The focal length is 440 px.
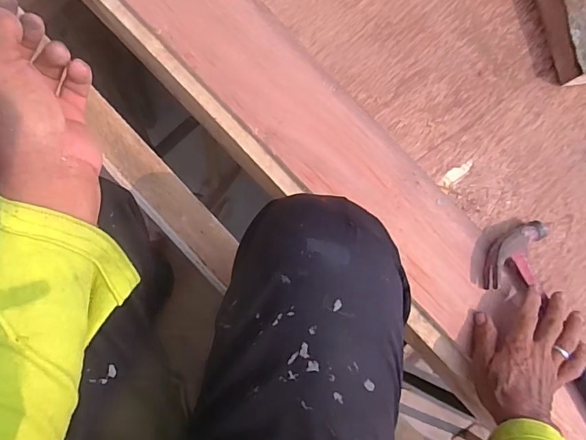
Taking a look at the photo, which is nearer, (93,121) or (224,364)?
(224,364)

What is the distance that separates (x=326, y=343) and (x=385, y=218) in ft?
0.894

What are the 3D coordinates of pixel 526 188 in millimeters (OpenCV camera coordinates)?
(304, -42, 626)

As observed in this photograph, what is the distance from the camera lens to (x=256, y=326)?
1.149 feet

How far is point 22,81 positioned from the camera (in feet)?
0.755

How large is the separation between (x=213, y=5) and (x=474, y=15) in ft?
1.201

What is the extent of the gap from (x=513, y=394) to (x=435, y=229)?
20.1 centimetres

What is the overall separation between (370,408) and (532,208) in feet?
1.333

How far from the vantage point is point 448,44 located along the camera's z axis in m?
0.639

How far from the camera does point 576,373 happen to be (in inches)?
21.44

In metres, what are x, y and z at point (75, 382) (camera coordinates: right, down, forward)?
(-0.138, 0.103, 0.263)

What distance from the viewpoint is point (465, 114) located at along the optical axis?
2.056ft

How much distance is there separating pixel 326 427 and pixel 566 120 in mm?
551

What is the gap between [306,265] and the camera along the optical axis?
33.8 cm

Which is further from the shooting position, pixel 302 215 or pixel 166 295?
pixel 166 295

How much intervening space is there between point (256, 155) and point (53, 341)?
1.207 ft

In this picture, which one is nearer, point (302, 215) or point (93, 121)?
point (302, 215)

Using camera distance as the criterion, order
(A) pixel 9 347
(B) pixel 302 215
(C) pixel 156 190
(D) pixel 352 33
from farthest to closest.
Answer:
(D) pixel 352 33, (C) pixel 156 190, (B) pixel 302 215, (A) pixel 9 347

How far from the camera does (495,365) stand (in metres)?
0.523

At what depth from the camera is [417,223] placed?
1.915 ft

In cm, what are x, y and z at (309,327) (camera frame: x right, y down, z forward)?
(1.0, 8.1, 33.5)

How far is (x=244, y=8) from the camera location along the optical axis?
58.8 cm

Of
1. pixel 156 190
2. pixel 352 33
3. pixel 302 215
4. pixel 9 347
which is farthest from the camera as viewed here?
pixel 352 33
